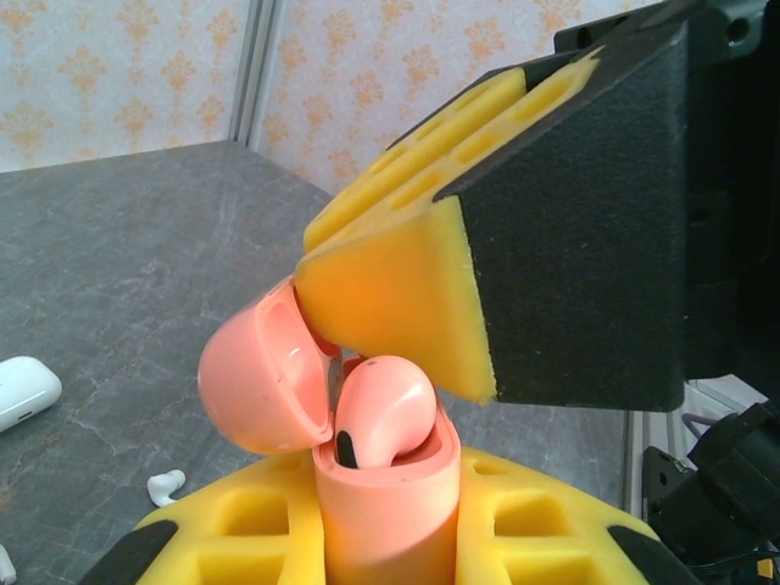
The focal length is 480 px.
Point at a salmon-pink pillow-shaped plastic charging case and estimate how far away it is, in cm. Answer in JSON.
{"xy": [263, 366], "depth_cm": 5.7}
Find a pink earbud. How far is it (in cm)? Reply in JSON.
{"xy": [385, 413], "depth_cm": 6.4}
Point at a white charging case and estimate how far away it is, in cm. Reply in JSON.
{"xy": [31, 386], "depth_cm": 30.8}
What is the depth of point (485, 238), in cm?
6.7
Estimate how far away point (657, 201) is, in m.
0.065
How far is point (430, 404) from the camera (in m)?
0.069
